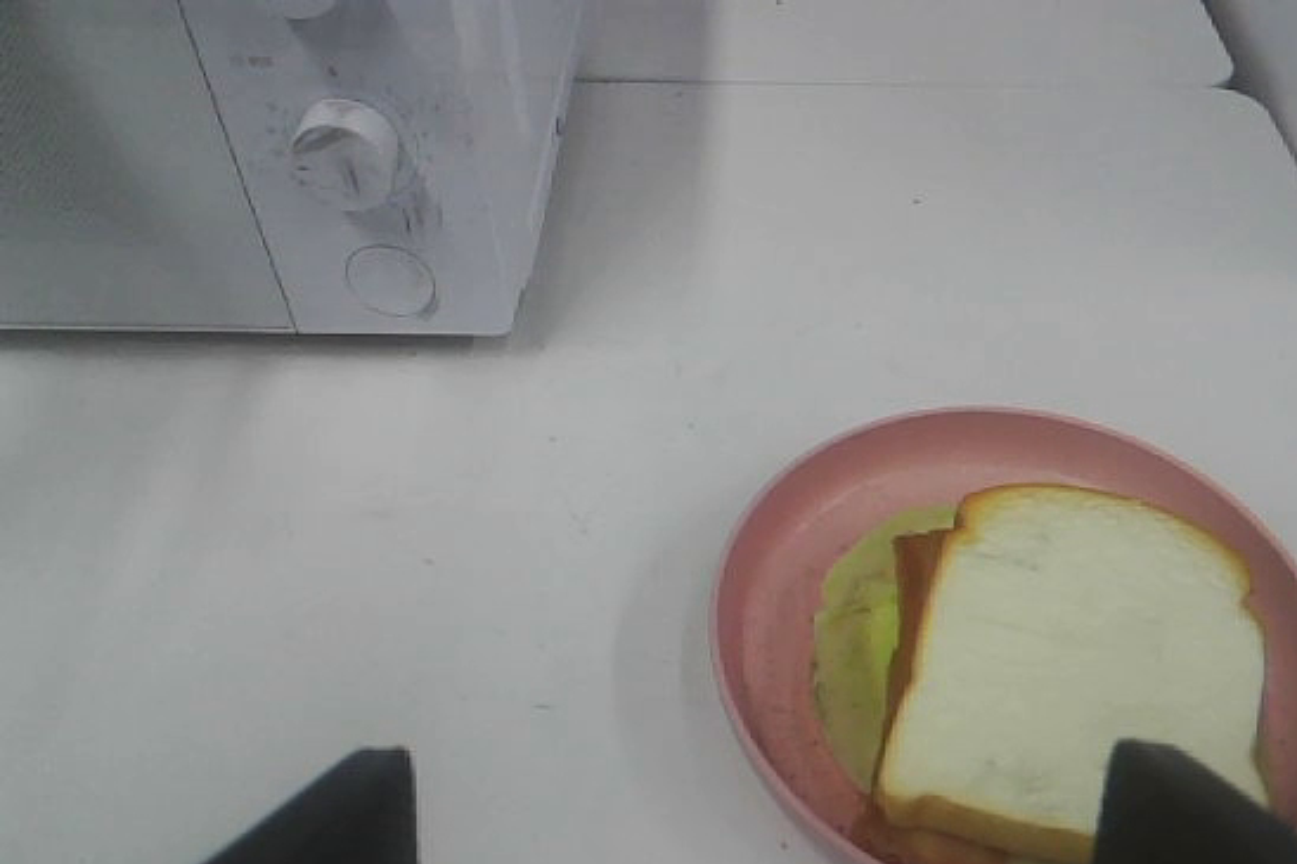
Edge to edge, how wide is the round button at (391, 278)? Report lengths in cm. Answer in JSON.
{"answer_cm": 3.5}
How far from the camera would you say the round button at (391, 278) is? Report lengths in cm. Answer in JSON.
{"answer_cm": 48.9}
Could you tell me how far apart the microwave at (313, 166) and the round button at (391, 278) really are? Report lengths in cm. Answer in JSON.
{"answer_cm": 6.5}
